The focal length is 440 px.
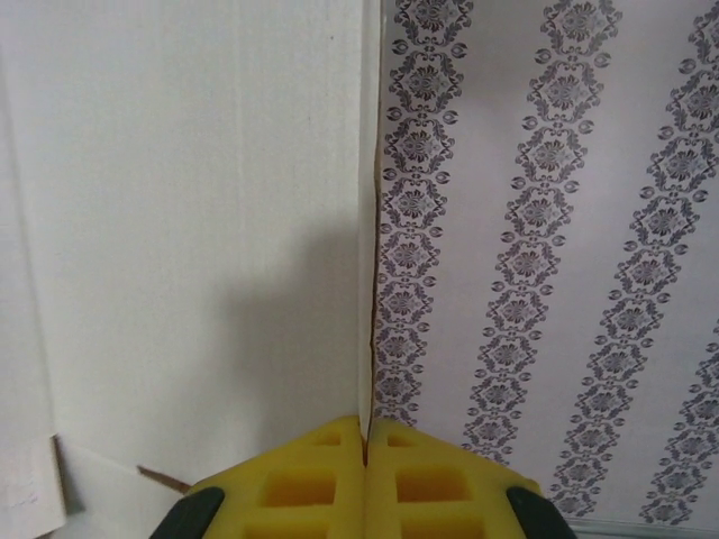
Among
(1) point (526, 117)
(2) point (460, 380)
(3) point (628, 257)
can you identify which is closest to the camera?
(1) point (526, 117)

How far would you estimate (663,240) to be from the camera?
1.534 feet

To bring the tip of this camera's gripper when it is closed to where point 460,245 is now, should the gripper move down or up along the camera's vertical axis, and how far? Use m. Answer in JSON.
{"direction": "up", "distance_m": 0.067}

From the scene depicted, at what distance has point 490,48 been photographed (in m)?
0.41

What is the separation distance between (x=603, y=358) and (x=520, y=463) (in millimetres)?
185

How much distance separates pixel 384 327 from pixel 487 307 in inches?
4.78

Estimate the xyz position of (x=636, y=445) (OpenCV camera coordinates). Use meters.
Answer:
(0.361, 0.223, 0.570)

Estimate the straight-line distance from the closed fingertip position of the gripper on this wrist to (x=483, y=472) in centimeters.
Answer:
3.0

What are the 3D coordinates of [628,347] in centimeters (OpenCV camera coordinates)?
(31.8, 8.7, 51.8)

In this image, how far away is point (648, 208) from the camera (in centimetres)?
45.6

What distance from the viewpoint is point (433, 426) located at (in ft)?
1.91

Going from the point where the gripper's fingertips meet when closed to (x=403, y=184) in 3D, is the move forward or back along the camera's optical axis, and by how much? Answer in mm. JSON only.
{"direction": "forward", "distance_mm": 368}

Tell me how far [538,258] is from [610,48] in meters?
0.21

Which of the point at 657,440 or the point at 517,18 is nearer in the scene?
the point at 517,18

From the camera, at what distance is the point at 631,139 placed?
1.420ft

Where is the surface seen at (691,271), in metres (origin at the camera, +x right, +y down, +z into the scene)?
(0.363, -0.003, 0.478)

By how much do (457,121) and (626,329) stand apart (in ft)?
1.02

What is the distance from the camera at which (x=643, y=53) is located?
1.323 feet

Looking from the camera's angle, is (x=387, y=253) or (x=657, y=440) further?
(x=657, y=440)

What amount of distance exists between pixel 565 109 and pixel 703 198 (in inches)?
6.89

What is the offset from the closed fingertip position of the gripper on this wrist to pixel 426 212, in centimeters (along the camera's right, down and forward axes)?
(7.0, -10.1, 37.9)

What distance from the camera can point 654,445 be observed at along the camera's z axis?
22.36 inches

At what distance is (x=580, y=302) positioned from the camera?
502 mm

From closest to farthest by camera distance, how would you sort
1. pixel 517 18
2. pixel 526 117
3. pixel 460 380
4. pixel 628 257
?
pixel 517 18, pixel 526 117, pixel 628 257, pixel 460 380

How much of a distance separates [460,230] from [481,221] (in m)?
0.02

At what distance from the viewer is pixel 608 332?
20.19 inches

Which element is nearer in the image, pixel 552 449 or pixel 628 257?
pixel 628 257
